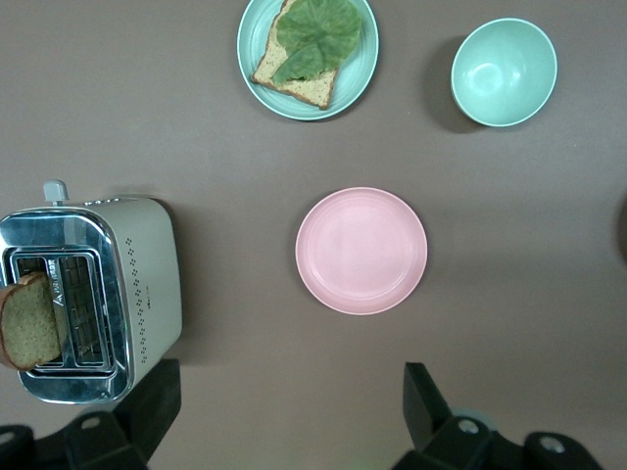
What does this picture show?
A robot's gripper is above a grey surface with a toaster, a slice of bread, two plates and a bowl.
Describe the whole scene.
A toaster with a slice of bread in it sits on the left of a plain grey surface, and an empty pink plate is near the middle. At the top are a pale turquoise plate holding bread with a green leaf on it, and an empty bowl of a similar colour. Two black gripper fingers reach in from the bottom edge.
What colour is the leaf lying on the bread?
Green
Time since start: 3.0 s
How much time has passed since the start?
3.0 s
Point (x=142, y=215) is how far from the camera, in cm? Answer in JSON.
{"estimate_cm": 52.1}
